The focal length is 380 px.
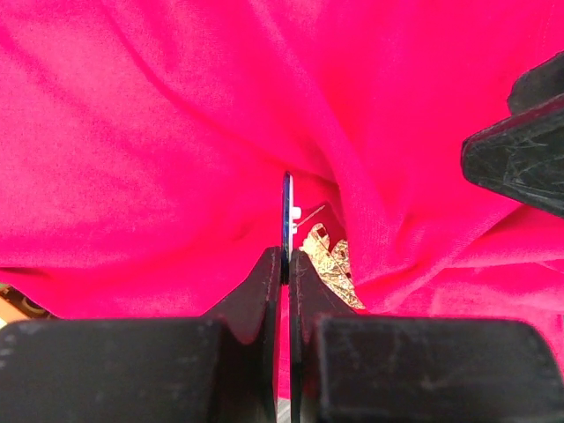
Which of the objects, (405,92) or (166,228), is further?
(166,228)

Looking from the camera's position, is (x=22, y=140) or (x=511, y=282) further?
(x=22, y=140)

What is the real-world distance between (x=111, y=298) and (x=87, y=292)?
0.62 inches

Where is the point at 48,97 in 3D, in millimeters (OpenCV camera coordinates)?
(-125, -61, 206)

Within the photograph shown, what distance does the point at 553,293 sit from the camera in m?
0.184

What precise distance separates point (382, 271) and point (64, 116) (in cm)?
18.3

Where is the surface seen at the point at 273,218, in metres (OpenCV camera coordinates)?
(-0.004, 0.004, 0.202)

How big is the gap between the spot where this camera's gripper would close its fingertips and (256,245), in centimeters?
5.6

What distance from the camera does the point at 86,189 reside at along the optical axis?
0.212m

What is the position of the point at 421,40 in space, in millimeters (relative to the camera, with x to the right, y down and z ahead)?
(70, -86, 188)

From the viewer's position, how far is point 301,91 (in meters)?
0.186

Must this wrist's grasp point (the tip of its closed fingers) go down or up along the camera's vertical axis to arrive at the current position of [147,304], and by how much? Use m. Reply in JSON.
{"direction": "down", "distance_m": 0.030}

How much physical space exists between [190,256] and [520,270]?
17.0 cm

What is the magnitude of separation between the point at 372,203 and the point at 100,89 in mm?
155

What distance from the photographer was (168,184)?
207 mm

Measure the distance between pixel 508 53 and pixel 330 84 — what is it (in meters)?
0.090

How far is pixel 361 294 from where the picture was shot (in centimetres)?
16.1

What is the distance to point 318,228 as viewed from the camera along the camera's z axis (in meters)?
0.188

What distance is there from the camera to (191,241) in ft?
0.688

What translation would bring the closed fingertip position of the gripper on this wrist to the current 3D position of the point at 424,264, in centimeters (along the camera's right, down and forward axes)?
(5.9, 0.3, 0.7)

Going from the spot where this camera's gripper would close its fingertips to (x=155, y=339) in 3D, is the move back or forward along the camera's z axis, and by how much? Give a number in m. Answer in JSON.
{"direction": "back", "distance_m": 0.116}

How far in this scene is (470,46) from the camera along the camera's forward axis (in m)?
0.187

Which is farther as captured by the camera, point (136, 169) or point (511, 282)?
point (136, 169)

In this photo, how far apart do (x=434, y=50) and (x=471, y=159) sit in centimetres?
11.3

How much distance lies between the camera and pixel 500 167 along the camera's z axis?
96 millimetres
